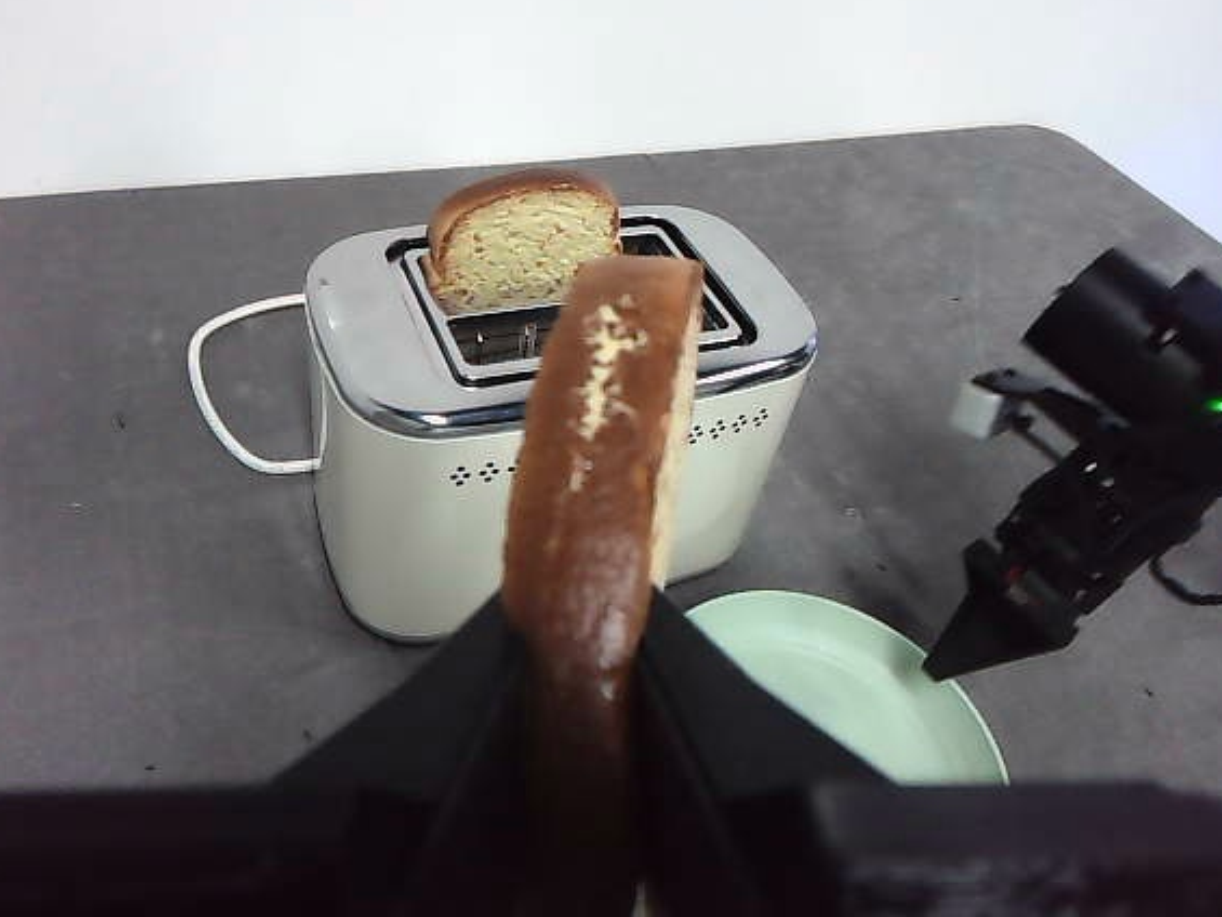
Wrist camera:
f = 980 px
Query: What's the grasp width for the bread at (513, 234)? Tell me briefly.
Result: The width of the bread at (513, 234) is 6.5 cm.
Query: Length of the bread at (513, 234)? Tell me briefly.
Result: The length of the bread at (513, 234) is about 9.5 cm.
